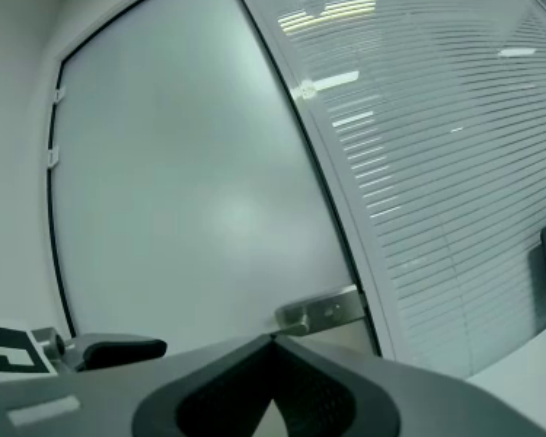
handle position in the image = 323,312
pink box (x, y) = no pink box in this image
